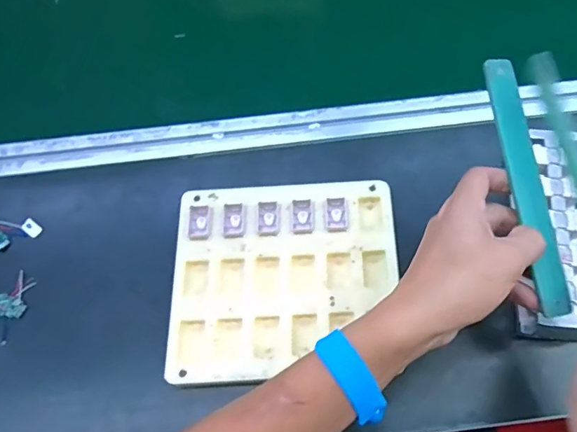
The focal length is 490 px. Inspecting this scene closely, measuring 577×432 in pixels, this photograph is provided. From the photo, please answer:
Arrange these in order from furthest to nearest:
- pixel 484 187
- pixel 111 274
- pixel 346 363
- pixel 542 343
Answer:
pixel 111 274 > pixel 542 343 > pixel 484 187 > pixel 346 363

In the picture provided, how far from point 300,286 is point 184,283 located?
0.342 feet

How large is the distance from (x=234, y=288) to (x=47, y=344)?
184 mm

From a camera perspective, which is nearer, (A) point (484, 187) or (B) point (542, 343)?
(A) point (484, 187)

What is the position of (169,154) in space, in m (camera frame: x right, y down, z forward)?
(-0.125, -0.065, 0.543)

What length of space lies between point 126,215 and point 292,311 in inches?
8.57

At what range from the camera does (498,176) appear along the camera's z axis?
0.35 meters

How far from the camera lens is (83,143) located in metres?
0.56

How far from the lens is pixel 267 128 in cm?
53.5

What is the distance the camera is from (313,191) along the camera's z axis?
1.525ft

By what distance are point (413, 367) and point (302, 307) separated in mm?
109

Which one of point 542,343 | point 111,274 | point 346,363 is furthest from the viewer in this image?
point 111,274

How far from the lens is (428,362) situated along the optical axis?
40.9 centimetres

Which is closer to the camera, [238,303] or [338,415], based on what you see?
[338,415]

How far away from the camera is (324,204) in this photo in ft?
1.50

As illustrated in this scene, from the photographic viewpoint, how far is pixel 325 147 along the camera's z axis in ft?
1.71

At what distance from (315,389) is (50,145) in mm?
426

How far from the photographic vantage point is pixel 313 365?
30.1 centimetres

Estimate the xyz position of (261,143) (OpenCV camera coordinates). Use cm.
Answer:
(-2.6, -7.8, 53.1)

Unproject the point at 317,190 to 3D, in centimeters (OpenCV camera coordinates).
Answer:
(2.9, -2.4, 46.4)

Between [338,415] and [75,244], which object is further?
[75,244]

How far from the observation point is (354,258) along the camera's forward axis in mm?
435

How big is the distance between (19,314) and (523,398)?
46.2cm
